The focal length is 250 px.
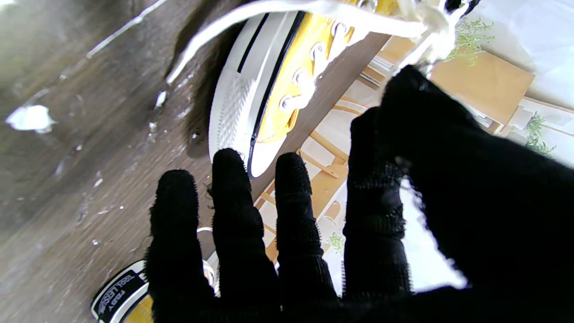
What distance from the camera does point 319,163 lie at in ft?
1.660

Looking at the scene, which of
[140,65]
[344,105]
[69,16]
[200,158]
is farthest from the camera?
[344,105]

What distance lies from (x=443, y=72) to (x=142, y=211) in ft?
2.100

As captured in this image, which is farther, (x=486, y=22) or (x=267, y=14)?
(x=486, y=22)

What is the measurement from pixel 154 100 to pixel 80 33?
0.164 ft

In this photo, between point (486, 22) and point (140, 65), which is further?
point (486, 22)

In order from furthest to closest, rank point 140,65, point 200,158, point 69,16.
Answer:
point 200,158 > point 140,65 > point 69,16

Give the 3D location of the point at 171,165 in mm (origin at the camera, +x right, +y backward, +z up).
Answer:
(-86, -186, 0)

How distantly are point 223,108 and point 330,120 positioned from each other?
0.408m

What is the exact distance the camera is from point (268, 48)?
0.467ft

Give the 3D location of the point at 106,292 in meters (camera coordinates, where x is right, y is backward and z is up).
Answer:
(-0.152, -0.206, -0.108)

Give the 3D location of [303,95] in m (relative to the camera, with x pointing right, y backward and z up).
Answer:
(0.014, -0.178, 0.051)

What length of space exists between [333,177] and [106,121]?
423mm

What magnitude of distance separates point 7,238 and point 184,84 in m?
0.110

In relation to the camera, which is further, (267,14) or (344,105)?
(344,105)

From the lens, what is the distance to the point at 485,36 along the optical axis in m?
0.548

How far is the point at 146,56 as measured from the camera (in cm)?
11.2

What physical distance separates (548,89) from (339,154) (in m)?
0.478

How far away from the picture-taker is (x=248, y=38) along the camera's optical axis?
0.487 feet

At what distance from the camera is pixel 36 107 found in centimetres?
8.6

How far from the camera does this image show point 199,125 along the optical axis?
18.7 cm

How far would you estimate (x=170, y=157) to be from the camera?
0.588 feet

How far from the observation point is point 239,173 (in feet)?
0.380
